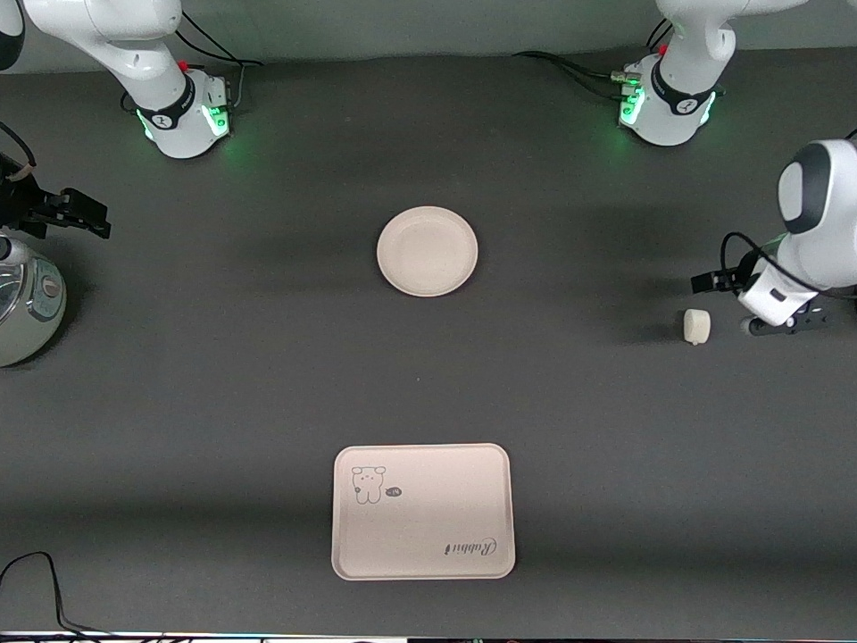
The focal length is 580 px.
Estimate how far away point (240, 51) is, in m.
1.346
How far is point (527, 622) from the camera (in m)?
0.929
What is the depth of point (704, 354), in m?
1.067
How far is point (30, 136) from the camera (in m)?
1.314
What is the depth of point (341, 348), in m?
1.105
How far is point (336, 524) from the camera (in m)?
0.986
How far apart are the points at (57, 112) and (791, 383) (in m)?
1.626
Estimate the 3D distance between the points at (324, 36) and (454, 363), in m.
0.796
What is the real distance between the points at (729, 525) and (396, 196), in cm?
85.1
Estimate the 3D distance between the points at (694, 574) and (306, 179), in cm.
102.7
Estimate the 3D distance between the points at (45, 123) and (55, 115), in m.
0.028
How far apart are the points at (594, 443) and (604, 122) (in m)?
0.690
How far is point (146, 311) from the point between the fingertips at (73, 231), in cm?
41.1
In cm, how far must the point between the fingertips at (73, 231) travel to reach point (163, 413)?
42.6
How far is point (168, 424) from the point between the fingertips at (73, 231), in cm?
43.5
